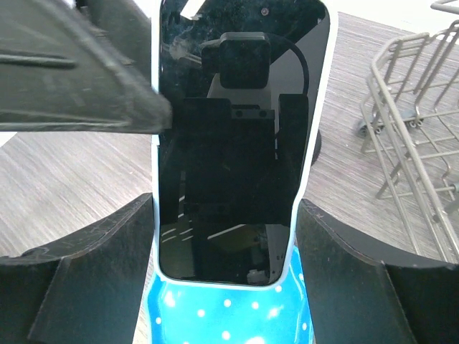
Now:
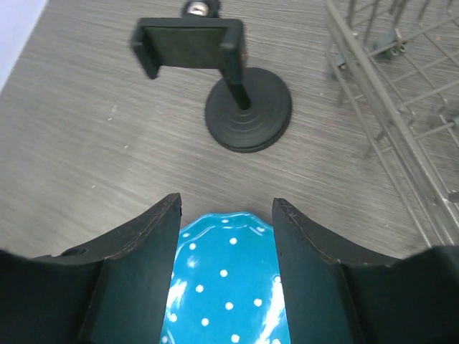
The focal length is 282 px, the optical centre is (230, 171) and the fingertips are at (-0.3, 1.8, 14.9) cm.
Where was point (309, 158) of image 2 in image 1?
[327, 192]
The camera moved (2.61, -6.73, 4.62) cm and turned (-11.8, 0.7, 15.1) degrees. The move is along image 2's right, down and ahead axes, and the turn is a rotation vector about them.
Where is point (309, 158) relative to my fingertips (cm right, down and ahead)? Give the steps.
Same point in image 1: (327, 192)
Lens distortion: small
Without the rotation = (327, 192) rotated by (11.8, -0.7, -15.1) degrees = (319, 108)
Shift in y = 108 - 158 = -50 px
Pixels from centre = 108 - 171 = -63 px
Depth = (focal length · move down - pixels from centre · move ahead) / shift = (282 · (-6.73) - (-63) · 4.62) / (-50) = (-1897.86 - (-291.06)) / (-50) = -1606.8 / (-50) = 32.1 cm
Right of the camera = (x - centre x) · depth / focal length = (309 - 230) · 32.1 / 282 = 9.0 cm
Down from the camera = (y - centre y) · depth / focal length = (158 - 171) · 32.1 / 282 = -1.5 cm
Offset = (right, down, depth) - fingertips = (9.0, -1.5, 32.1) - (-0.3, 1.8, 14.9) = (9.3, -3.3, 17.2) cm
Between the fingers? no
